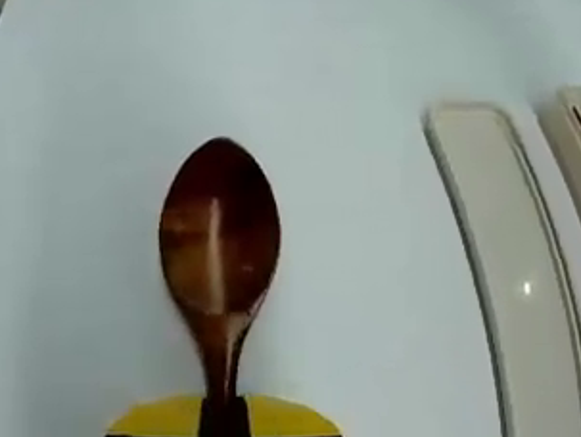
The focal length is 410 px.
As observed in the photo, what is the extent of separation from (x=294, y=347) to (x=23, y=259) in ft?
0.343

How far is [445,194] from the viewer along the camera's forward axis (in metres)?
0.169

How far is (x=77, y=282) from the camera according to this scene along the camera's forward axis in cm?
12.8

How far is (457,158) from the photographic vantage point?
6.96 inches

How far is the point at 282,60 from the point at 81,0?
124 mm

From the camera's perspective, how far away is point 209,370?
11.8cm

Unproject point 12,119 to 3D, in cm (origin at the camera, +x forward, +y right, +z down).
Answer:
(14.9, -12.4, -4.6)

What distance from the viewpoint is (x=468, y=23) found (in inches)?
8.94

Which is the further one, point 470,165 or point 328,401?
point 470,165

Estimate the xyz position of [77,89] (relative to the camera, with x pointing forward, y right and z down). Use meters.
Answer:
(0.161, -0.095, -0.060)

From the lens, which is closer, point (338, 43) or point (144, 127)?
point (144, 127)

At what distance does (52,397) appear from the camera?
11.1 centimetres

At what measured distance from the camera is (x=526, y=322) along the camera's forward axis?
15.2cm

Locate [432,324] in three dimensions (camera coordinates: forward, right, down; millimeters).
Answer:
(145, 55, 40)

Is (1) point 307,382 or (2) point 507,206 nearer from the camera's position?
(1) point 307,382

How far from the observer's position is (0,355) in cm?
11.2

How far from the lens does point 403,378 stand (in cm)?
13.6

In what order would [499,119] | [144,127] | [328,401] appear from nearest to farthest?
[328,401] < [144,127] < [499,119]

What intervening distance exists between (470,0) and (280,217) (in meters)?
0.225

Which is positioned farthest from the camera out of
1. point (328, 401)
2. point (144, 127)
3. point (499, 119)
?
point (499, 119)

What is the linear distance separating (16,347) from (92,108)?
10.6 centimetres

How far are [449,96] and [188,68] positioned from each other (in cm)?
13.1

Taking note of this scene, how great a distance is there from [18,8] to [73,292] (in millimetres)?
183
